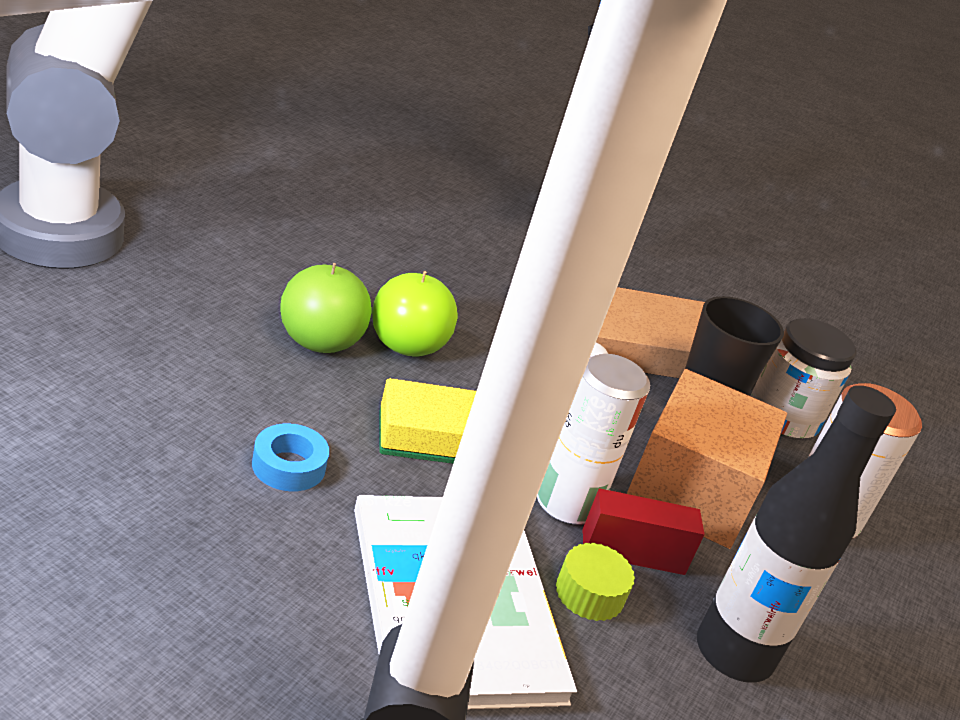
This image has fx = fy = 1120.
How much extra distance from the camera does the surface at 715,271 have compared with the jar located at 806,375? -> 0.286 m.
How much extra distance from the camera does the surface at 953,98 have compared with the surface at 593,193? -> 1.676 m.
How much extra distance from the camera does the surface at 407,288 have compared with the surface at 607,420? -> 0.161 m.
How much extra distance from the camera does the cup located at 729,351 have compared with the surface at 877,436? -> 0.274 m.
